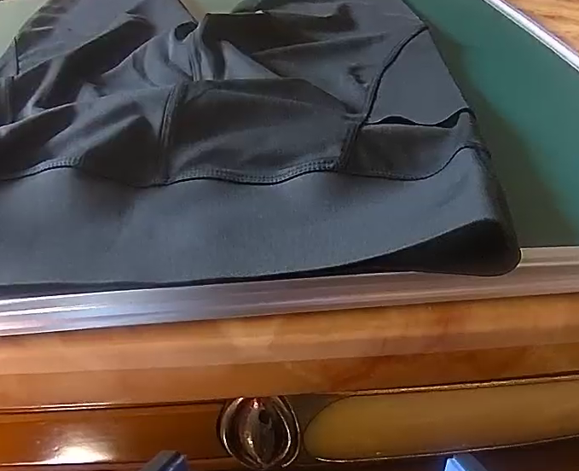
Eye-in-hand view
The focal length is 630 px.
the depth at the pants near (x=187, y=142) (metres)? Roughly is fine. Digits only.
0.29

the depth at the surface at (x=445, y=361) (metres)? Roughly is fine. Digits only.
0.24

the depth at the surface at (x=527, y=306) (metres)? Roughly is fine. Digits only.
0.23

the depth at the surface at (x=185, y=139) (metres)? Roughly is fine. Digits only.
0.29

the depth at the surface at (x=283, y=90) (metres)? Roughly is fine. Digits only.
0.33

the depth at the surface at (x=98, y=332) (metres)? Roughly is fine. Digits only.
0.22

